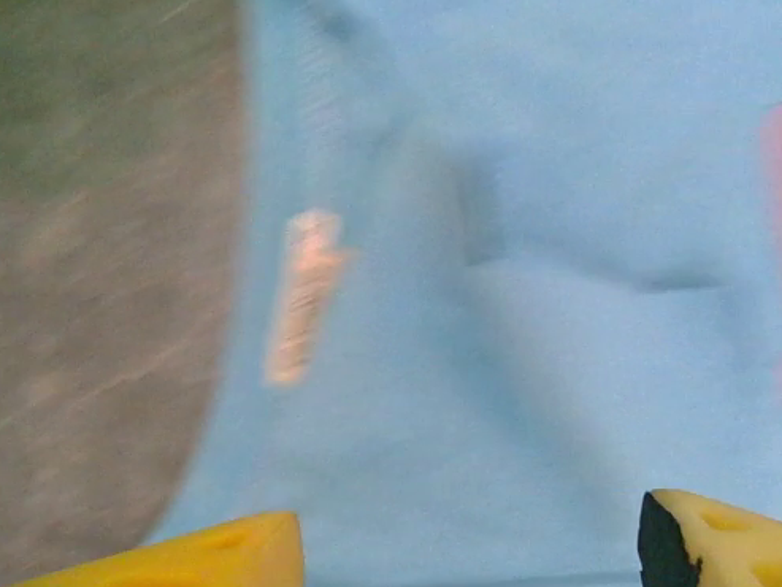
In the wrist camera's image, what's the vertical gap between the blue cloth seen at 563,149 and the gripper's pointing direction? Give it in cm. 3.0 up
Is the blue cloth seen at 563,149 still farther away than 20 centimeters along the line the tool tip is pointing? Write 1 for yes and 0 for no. 0
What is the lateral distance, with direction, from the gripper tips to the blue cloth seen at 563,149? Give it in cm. 2.8 to the right
